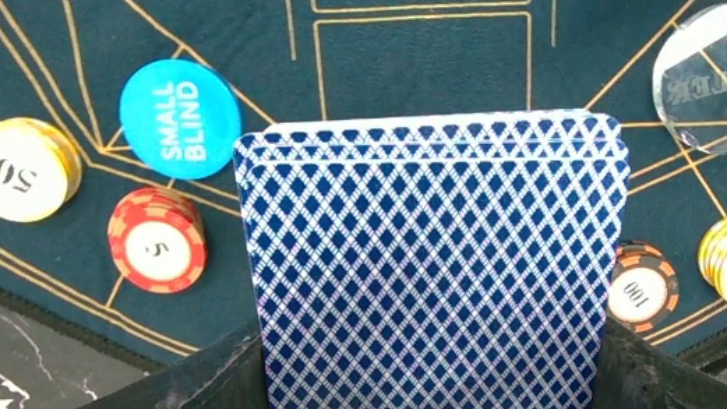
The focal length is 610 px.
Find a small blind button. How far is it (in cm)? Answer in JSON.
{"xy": [177, 119], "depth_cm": 24.9}
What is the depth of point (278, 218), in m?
0.10
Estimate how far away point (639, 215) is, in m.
0.28
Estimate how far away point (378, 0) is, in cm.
24.1
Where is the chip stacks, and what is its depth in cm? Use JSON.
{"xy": [18, 169], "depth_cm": 24.2}
